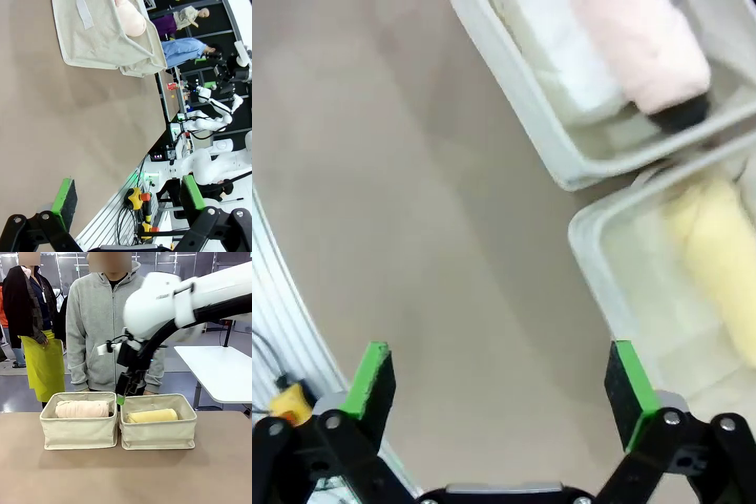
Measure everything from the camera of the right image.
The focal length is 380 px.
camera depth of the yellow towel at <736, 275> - 31.6 centimeters
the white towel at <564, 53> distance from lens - 30.4 centimeters
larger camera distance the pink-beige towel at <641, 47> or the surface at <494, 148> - the surface at <494, 148>
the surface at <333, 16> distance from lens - 38.0 centimeters
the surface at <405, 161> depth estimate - 39.7 centimeters
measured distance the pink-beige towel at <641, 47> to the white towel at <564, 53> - 8.0 centimeters
